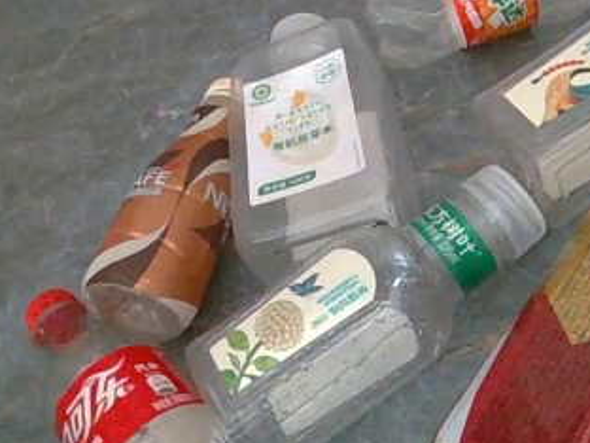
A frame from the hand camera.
How far back is the spot at (163, 248) relative to the spot at (488, 404), as seen by the camera in metres?
0.11

For the spot at (229, 430) and the spot at (146, 307), which is farther from the camera?
spot at (146, 307)

I'd like to know the distance between the spot at (176, 320) and the spot at (229, 430). (Unit: metres)
0.08

Please report the distance between the lens and the spot at (176, 320). (Unit: metres)
0.37

Of the spot at (549, 252) and the spot at (587, 16), which lies nearer to the camera?
spot at (549, 252)

Let me check the distance from the spot at (163, 248) to the spot at (549, 252). (Unit: metres)
0.18

